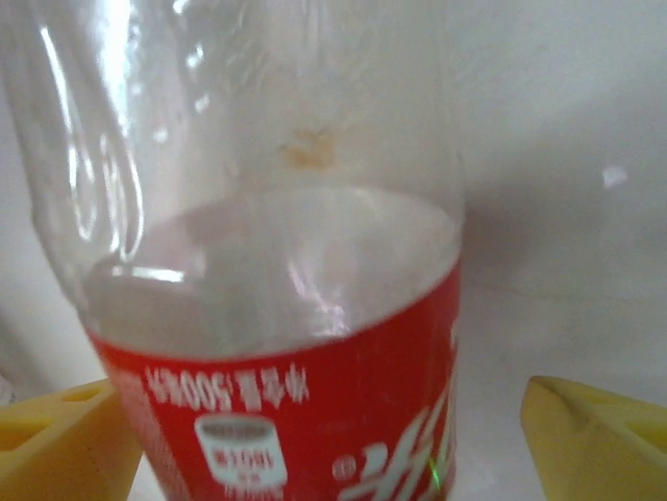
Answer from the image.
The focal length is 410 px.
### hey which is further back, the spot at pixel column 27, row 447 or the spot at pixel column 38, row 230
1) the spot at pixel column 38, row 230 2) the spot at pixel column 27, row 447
1)

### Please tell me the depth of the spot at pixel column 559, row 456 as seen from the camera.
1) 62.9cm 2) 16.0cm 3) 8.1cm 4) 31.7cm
3)

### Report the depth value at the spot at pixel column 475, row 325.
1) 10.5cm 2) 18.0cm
1)

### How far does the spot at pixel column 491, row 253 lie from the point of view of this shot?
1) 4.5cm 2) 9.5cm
2)

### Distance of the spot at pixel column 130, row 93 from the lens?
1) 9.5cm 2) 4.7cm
1)

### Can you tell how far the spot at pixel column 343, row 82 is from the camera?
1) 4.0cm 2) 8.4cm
2)

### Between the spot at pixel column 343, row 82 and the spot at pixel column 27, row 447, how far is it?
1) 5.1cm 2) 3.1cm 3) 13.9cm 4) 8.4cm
4)

